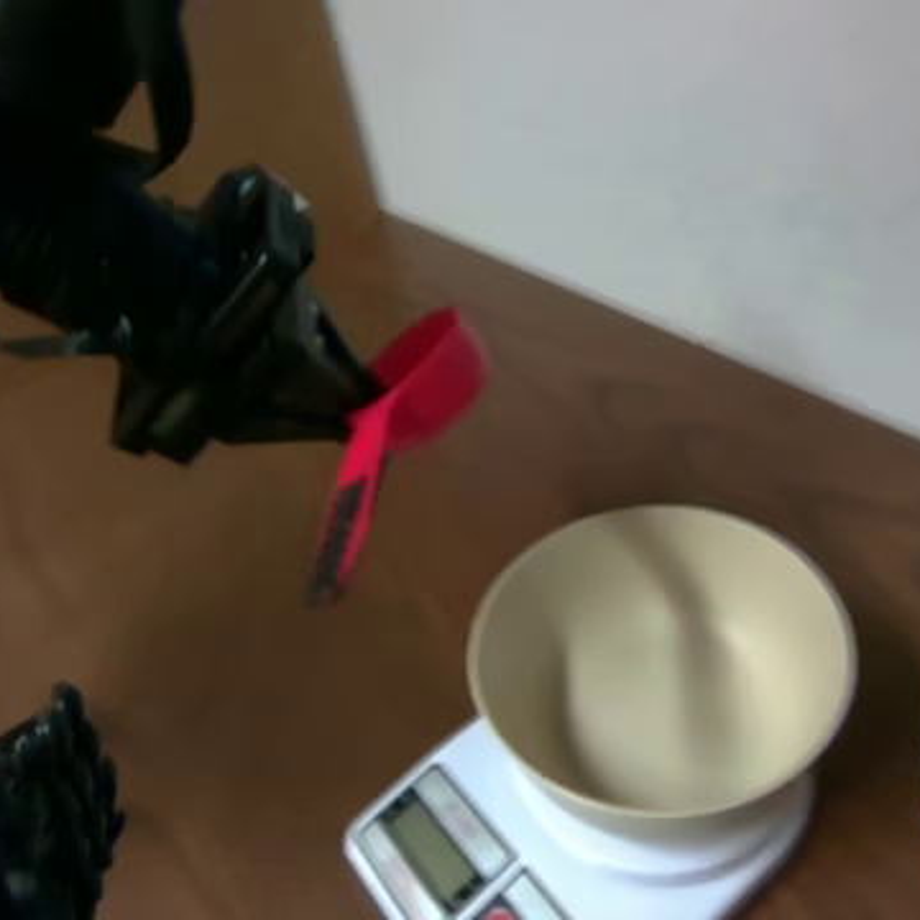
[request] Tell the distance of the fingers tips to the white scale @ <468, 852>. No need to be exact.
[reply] 34 centimeters.
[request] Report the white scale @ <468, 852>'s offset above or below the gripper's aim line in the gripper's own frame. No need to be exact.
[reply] 27 centimeters down.
